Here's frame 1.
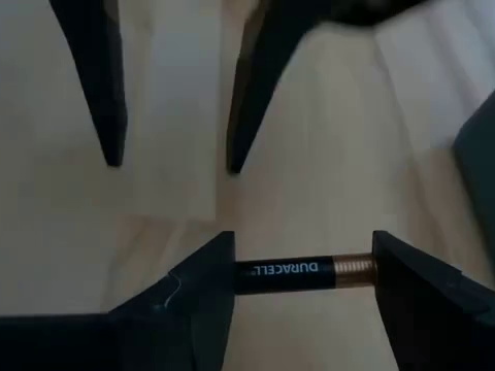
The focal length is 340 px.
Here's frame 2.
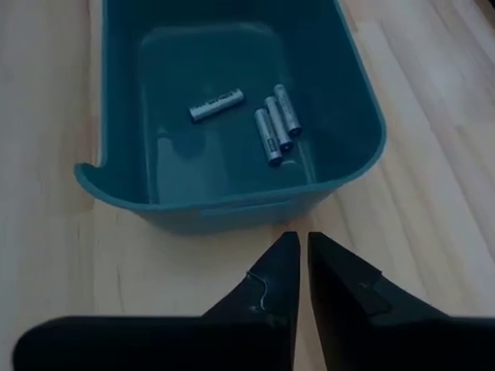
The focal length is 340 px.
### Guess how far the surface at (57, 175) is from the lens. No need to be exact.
9 inches

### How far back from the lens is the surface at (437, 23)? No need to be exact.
12 inches

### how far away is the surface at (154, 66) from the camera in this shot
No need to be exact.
10 inches

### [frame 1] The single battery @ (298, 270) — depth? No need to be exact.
4 inches

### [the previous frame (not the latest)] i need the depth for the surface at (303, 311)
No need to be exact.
6 inches

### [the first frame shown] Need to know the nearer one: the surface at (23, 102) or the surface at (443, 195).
the surface at (23, 102)

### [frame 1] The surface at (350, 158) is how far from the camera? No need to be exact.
8 inches

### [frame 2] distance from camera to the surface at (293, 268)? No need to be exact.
3 inches

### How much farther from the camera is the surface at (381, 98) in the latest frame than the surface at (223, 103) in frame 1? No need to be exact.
2 inches

